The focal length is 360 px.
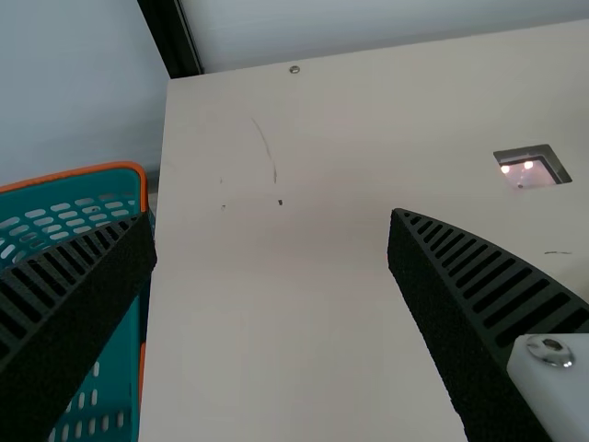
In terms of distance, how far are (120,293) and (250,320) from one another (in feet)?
0.713

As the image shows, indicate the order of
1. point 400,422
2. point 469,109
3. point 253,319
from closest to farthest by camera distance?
1. point 400,422
2. point 253,319
3. point 469,109

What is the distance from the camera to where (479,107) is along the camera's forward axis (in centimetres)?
41.3

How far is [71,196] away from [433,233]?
0.520 m

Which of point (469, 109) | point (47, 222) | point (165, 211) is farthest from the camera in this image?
point (47, 222)

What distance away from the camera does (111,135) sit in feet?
1.958

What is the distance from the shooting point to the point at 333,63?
1.542 feet

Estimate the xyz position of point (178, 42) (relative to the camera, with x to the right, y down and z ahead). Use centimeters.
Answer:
(-14.2, -21.1, 43.5)

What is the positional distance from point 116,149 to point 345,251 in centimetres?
48.6

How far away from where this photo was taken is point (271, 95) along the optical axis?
1.463 feet

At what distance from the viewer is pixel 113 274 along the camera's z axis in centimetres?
9.8

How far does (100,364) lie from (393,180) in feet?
1.537

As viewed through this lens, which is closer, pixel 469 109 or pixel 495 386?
pixel 495 386

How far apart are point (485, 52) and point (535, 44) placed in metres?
0.066

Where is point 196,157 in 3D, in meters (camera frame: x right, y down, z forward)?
(-0.110, -0.064, 0.403)

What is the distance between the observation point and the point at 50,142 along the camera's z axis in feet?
1.925

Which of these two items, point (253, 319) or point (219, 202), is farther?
point (219, 202)

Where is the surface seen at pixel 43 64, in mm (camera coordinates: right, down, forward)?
(-335, -201, 475)

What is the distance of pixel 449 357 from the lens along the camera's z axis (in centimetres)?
8.1

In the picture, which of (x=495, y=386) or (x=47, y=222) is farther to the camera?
(x=47, y=222)

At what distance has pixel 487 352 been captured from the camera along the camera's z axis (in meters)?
0.066

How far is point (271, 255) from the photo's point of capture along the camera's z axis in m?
0.336

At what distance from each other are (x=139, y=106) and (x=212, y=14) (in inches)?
7.55
